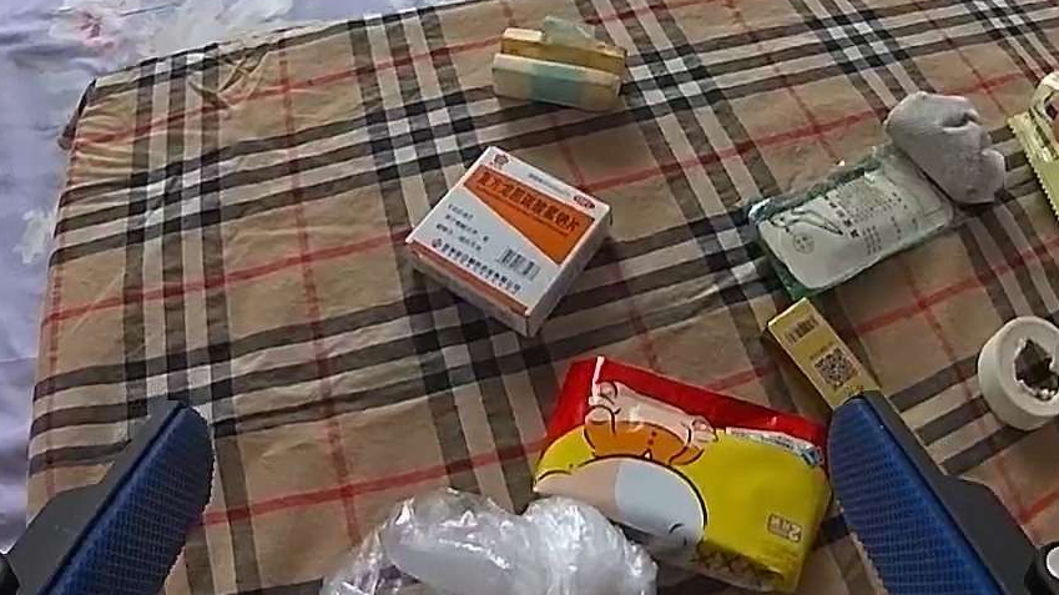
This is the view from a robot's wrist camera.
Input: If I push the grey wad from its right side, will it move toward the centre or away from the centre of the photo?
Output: toward the centre
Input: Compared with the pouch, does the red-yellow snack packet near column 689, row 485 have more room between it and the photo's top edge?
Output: yes
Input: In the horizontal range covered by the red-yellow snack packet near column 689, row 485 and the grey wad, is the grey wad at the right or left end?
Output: right
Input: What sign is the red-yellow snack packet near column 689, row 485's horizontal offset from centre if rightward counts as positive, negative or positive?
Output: positive
